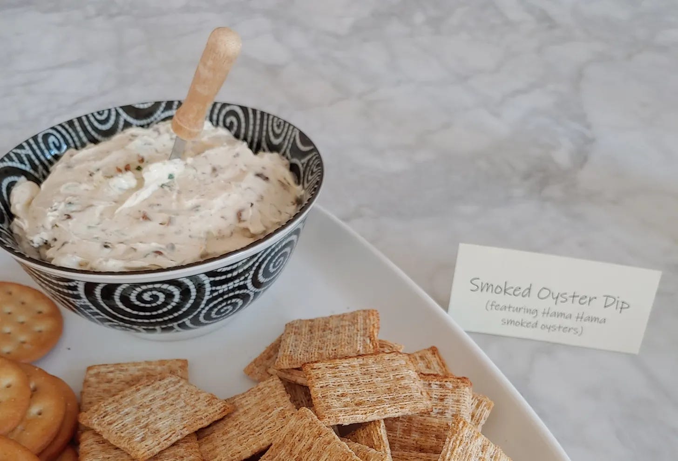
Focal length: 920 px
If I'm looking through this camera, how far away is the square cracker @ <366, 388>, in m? 0.372m
